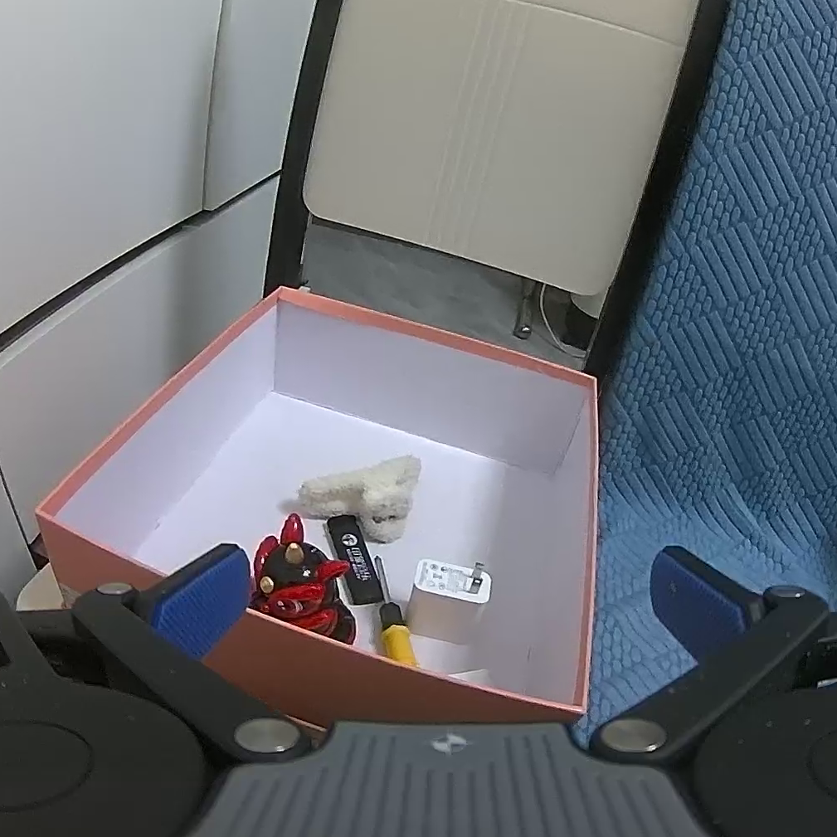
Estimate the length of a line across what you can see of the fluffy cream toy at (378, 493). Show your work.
Actual span ≈ 7.5 cm
Endpoints: (325, 474), (412, 505)
Apparent span = √((412 - 325)² + (505 - 474)²) = 92 px
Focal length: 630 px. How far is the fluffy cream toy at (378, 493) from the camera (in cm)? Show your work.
Depth = focal length × actual span / apparent span = 630 × 7.5 / 92 = 51.4 cm
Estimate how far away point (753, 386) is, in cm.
54.8
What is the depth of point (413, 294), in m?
1.836
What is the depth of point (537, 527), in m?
0.556
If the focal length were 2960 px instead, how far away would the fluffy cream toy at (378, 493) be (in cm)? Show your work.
Depth = focal length × actual span / apparent span = 2960 × 7.5 / 92 = 241.3 cm
